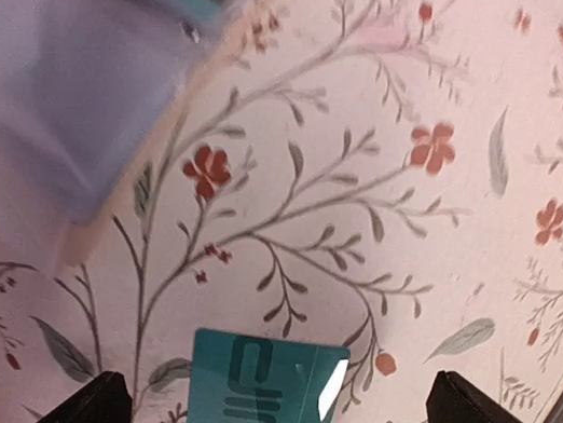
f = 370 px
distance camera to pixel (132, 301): 11 centimetres.
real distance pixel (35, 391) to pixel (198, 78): 14 centimetres.
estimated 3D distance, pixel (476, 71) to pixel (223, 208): 10 centimetres.
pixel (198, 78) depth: 11 centimetres.
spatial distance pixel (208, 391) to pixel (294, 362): 3 centimetres.
